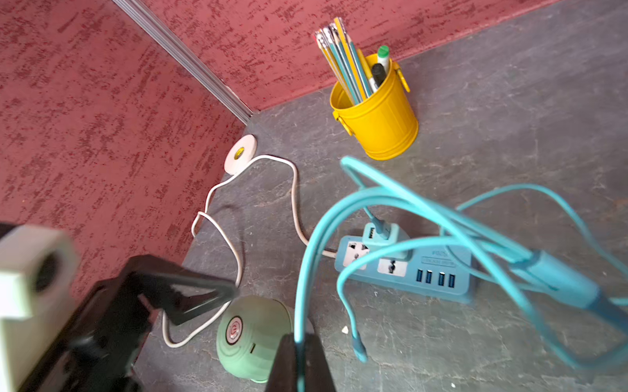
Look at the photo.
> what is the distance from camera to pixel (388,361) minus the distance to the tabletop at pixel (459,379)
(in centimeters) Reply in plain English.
Pixel (388,361) is 4.1cm farther back.
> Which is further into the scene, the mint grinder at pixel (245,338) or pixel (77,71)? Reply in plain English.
Pixel (77,71).
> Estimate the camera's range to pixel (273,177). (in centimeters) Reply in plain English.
Maybe 60.4cm.
